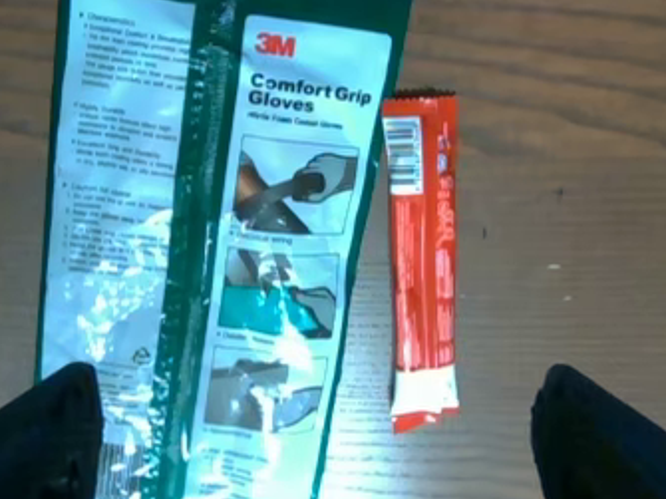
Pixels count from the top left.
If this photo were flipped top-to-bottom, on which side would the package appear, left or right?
left
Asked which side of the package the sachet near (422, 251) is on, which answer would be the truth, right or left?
right
